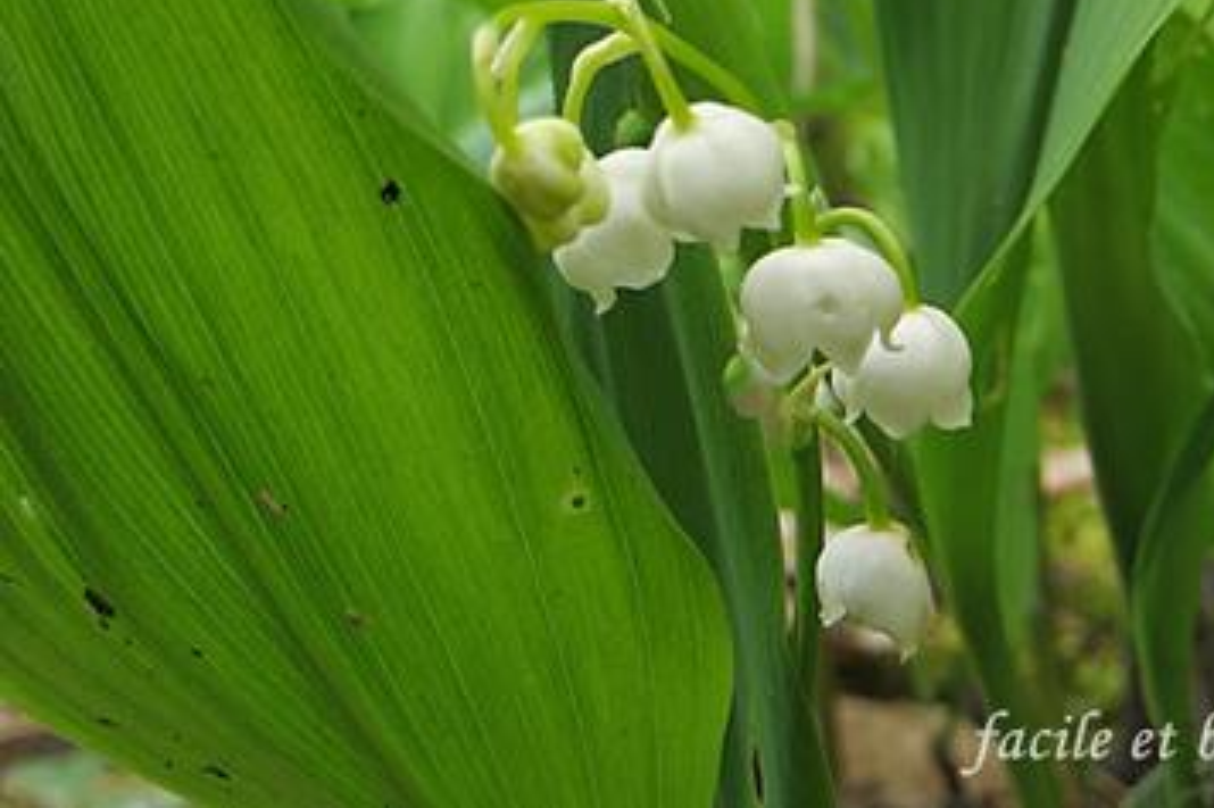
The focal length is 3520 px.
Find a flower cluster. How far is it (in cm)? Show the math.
Pixel: (789, 291)
Endpoints: (523, 5), (932, 605)
Size in the image = √((932 - 523)² + (605 - 5)²) = 726 px
Real size ≈ 3.8 cm
Distance from the camera = focal length × real size / size in the image = 3520 × 3.8 / 726 = 18.4 cm
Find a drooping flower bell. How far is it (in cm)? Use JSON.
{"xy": [618, 236], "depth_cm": 18.3}
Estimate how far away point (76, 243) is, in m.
0.181
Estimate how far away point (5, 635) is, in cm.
19.6
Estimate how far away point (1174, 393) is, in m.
0.246
